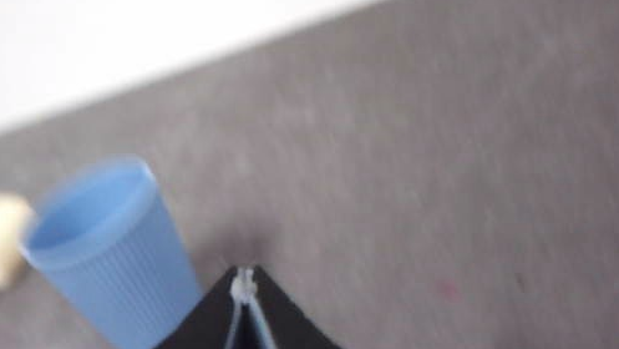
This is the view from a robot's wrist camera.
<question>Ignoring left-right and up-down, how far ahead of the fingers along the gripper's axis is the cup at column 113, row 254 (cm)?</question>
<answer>14.0 cm forward.</answer>
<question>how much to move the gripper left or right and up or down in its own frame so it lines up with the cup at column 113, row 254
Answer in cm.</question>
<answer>Go 6.8 cm to the left and 7.3 cm down.</answer>
